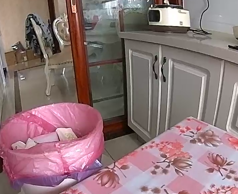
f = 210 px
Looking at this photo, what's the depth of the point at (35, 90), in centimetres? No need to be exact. I'd estimate 288 cm.
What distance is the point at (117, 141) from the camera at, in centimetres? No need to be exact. Close to 155 cm.
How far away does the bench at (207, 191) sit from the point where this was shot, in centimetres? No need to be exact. The bench at (207, 191) sits about 33 cm away.
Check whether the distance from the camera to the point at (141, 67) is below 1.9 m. Yes.
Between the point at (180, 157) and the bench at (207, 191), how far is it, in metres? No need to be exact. ~0.11 m
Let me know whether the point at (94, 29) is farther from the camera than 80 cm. Yes.
